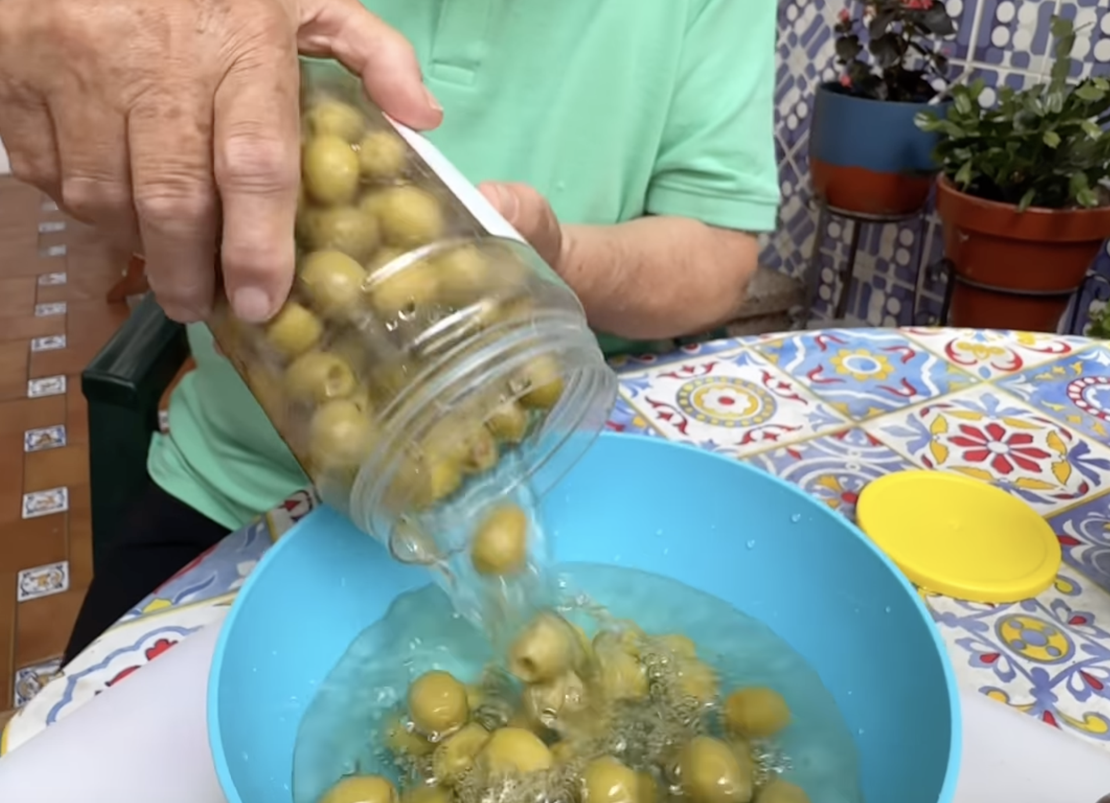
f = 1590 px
The yellow plastic lid near <960, 536> is how far from the green olive near <342, 232>? Around 0.312 metres, point to point.
Depth to the glass jar, please. 0.552 metres.
Please tell me the depth of the green olive near <342, 232> as seen from the camera. Maybe 0.563 metres.
